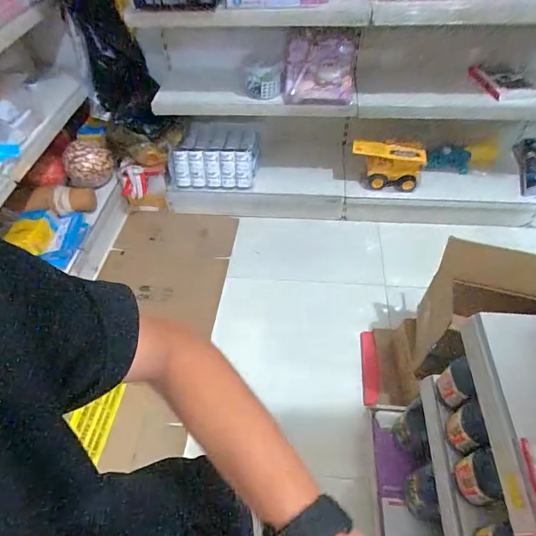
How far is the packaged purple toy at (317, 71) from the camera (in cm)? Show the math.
Opposite edges: (321, 28), (321, 104)
Real size: about 28.4 cm
Apparent size = 104 - 28 = 76 px
Focal length: about 380 px
Distance from the camera = focal length * real size / apparent size = 380 * 28.4 / 76 = 142.0 cm
